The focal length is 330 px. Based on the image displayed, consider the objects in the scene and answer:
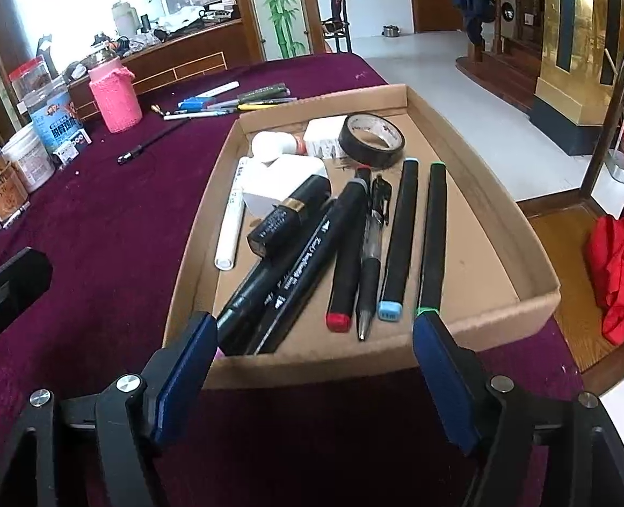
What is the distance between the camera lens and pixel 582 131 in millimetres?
1335

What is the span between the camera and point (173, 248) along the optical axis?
10.69 inches

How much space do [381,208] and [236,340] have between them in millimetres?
133

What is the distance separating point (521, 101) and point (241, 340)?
2553 millimetres

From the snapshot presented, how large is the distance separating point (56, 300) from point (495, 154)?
6.189ft

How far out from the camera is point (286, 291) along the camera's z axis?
7.32 inches

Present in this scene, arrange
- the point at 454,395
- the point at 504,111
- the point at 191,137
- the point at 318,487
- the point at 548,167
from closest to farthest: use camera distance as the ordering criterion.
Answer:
the point at 454,395 → the point at 318,487 → the point at 191,137 → the point at 548,167 → the point at 504,111

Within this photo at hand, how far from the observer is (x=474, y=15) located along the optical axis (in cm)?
209.4

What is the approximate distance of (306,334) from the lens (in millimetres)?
185

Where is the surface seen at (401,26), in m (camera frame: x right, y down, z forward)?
(1.296, -3.215, 3.767)

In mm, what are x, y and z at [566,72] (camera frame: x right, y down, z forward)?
(1474, -1006, 1258)

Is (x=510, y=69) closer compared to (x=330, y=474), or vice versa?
(x=330, y=474)

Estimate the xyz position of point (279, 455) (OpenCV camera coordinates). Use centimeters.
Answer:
(-1.6, 10.2, 14.4)

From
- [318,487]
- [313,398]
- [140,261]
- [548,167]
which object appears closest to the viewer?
[318,487]

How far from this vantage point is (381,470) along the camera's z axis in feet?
0.43

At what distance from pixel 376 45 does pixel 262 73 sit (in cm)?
369.5

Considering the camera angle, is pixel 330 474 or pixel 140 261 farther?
pixel 140 261

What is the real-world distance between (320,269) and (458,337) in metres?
0.09

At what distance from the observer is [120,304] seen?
0.768ft

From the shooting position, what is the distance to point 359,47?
3.48 metres

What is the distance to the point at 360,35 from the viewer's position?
3.84 m

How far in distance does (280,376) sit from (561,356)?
15.8 centimetres
